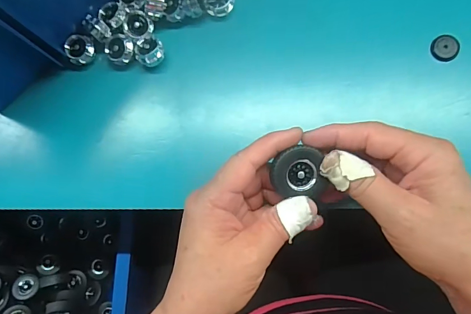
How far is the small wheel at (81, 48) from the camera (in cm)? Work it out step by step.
Edges: (79, 33), (79, 66)
Actual span ≈ 2.8 cm
Apparent span = 66 - 33 = 33 px
Focal length ≈ 370 px
Distance from the camera = focal length · actual span / apparent span = 370 · 2.8 / 33 = 31.4 cm
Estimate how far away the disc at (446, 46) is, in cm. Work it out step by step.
Edges: (429, 48), (460, 48)
Actual span ≈ 2.5 cm
Apparent span = 460 - 429 = 31 px
Distance from the camera = focal length · actual span / apparent span = 370 · 2.5 / 31 = 29.8 cm
